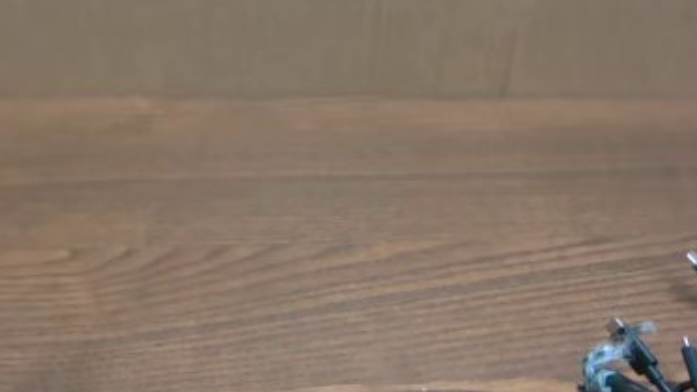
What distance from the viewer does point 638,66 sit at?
26.64 inches

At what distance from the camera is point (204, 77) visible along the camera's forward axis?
592 millimetres

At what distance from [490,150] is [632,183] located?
0.12 m

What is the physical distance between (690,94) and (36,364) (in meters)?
0.70

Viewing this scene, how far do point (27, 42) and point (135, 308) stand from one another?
343mm

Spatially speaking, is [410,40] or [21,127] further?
[410,40]

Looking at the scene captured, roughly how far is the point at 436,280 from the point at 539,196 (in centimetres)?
14.5

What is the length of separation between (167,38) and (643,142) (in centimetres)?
45.7

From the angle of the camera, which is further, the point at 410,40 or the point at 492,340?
the point at 410,40

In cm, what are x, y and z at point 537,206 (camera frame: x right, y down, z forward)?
(14.1, 0.7, 47.4)

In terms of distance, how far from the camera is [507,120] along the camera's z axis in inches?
23.90

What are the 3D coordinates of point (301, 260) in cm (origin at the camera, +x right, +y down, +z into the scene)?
(-3.1, 4.1, 39.2)

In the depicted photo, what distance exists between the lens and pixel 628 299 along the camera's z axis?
1.278 feet

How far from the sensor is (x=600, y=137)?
0.59m

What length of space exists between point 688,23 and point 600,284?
1.325ft

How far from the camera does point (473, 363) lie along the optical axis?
33.2cm

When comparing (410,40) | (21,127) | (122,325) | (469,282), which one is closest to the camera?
(122,325)

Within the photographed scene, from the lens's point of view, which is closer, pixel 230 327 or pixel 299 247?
pixel 230 327

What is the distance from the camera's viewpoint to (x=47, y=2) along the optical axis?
1.729ft

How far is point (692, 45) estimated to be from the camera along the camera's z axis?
0.68m

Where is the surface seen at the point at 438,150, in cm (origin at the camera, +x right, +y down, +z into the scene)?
(7.7, -4.0, 54.0)

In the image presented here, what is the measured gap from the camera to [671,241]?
44.9cm

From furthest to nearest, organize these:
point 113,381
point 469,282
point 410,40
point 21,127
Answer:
point 410,40, point 21,127, point 469,282, point 113,381
